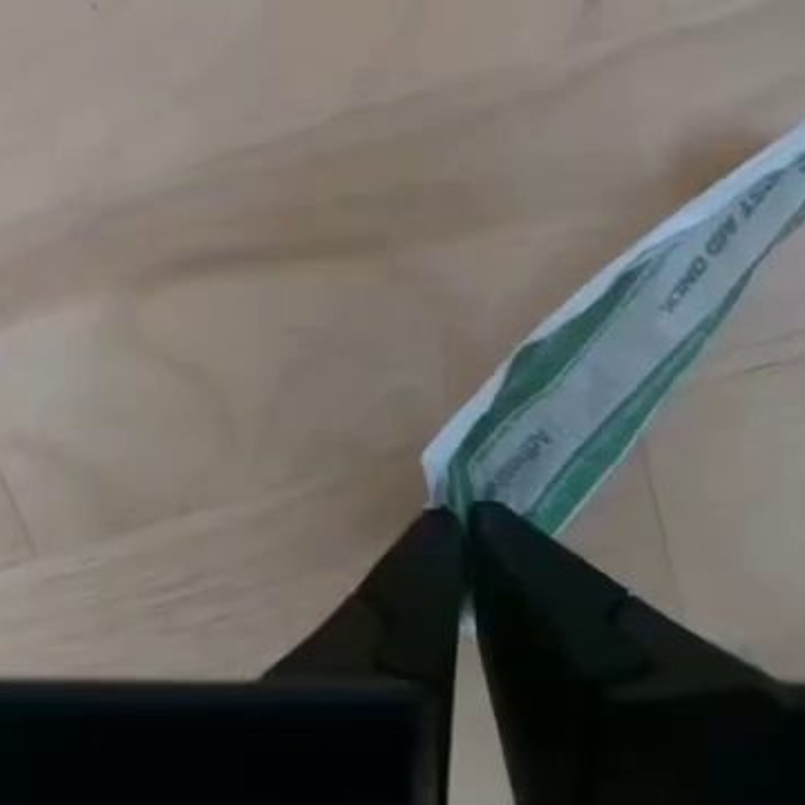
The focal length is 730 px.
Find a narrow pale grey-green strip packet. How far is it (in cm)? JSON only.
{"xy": [537, 437], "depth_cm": 11.0}
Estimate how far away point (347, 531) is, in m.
0.109
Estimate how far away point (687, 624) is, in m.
0.115
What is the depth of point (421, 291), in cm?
10.4
